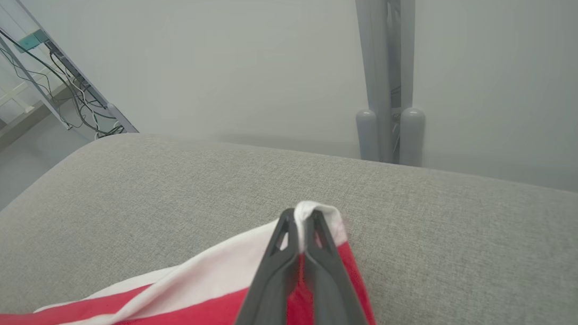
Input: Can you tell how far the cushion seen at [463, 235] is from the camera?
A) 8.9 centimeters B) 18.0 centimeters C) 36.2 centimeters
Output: B
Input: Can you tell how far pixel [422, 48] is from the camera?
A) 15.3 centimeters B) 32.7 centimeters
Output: B
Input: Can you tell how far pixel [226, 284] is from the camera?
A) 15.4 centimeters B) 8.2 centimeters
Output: A
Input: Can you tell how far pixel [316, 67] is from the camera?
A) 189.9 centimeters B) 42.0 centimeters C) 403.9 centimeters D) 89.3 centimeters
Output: B
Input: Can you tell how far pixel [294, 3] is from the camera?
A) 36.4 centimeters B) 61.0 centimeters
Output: A
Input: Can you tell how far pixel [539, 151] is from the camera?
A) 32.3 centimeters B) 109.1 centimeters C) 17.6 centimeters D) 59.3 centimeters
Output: A
